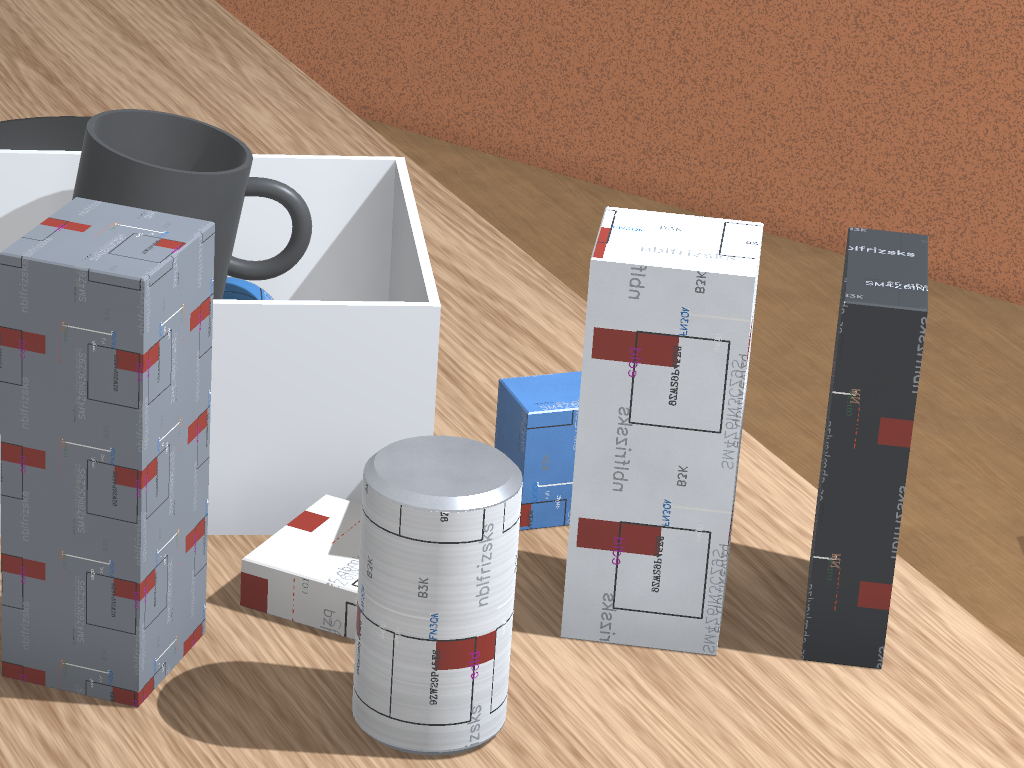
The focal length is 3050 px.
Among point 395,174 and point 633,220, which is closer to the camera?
point 633,220

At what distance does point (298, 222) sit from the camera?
1.52m

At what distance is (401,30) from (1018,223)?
99.1 cm

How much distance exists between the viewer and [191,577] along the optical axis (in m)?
1.34

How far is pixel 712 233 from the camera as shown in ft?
4.41

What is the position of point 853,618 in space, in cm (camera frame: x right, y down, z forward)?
(15.3, 10.5, 136.7)

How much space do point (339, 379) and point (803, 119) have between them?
275.7 centimetres

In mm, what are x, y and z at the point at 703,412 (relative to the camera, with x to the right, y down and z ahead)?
(84, 12, 1330)

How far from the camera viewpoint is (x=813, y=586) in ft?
4.47

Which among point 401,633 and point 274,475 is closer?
point 401,633

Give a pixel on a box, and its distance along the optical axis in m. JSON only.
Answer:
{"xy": [866, 446], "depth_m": 1.333}

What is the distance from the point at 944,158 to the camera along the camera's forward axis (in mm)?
4021

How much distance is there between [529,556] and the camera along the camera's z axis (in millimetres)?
1456

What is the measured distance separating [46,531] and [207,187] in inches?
10.07

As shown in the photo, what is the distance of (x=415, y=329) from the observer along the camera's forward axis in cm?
142.3

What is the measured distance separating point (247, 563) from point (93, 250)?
198mm

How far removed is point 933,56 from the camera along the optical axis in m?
3.98

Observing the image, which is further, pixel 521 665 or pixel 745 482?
pixel 745 482
